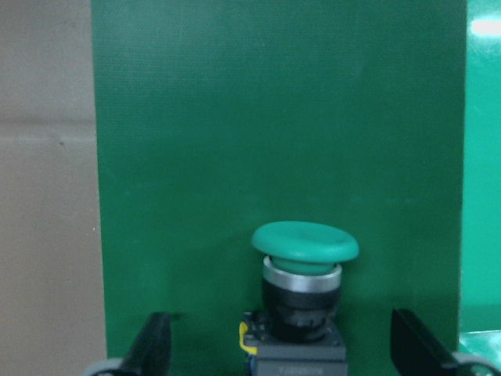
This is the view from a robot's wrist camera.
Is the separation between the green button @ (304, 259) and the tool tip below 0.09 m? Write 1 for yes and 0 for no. 1
